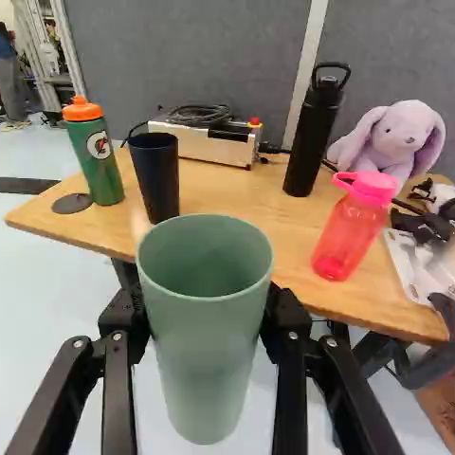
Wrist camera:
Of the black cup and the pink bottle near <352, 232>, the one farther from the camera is the black cup.
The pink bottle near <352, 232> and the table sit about one hundred twenty-six millimetres from each other.
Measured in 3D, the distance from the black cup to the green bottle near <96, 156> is one hundred forty-seven millimetres.
